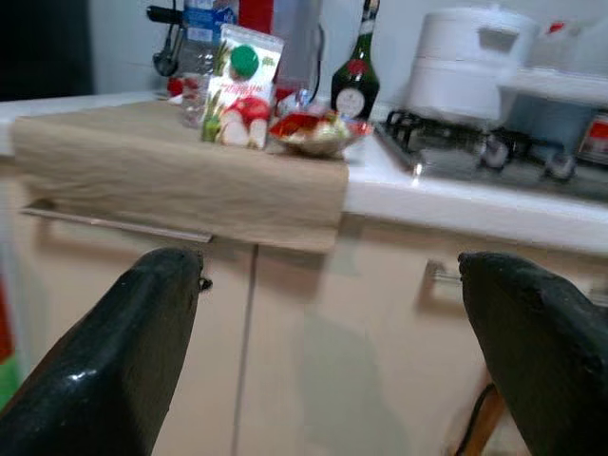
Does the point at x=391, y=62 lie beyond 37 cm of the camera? Yes.
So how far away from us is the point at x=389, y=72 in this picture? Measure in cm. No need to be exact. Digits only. 82
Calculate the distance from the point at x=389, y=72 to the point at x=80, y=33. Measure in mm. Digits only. 646
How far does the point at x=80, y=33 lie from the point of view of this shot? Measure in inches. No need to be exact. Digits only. 31
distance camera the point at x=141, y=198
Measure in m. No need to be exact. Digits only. 0.39
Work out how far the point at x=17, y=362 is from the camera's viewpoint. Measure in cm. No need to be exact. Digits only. 51
